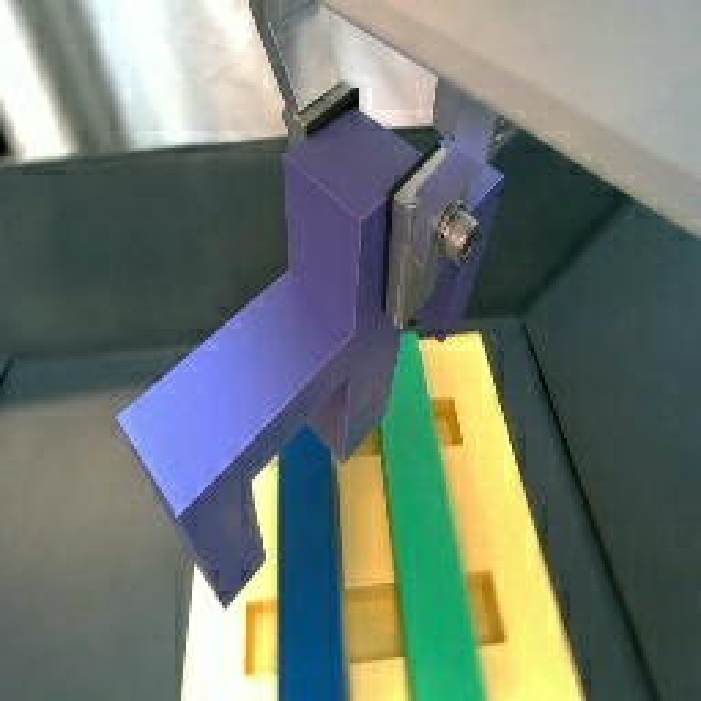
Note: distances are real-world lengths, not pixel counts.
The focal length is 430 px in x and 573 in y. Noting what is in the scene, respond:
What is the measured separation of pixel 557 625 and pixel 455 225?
0.234 meters

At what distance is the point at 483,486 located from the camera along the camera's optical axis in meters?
0.304

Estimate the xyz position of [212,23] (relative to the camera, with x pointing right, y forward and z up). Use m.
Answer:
(-0.129, 0.419, 0.243)

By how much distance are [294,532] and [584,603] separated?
0.224m

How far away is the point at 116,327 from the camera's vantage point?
42.3 cm

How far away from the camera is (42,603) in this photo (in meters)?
0.321

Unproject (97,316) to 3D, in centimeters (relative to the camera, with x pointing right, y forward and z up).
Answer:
(-24.0, 41.5, 2.5)

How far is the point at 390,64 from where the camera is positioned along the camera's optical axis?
451 mm

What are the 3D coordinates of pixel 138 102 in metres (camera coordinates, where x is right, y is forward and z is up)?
(-0.216, 0.447, 0.196)

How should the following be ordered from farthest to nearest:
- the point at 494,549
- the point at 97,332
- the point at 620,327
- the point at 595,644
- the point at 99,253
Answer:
the point at 97,332
the point at 99,253
the point at 620,327
the point at 595,644
the point at 494,549

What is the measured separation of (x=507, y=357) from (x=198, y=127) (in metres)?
0.383

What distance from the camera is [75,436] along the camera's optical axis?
1.281 ft

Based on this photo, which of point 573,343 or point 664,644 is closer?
point 664,644

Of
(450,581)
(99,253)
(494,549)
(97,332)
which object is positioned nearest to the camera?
(450,581)

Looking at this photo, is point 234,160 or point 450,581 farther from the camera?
point 234,160

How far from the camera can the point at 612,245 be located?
0.384m

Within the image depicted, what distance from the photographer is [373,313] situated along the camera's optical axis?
0.136 m

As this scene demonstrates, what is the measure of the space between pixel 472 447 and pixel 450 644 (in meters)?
0.116

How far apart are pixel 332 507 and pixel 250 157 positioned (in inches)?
8.88

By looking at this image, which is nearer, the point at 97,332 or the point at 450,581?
the point at 450,581

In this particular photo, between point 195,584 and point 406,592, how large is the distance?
0.442ft

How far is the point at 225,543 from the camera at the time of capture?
126mm

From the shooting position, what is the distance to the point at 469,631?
0.234 m
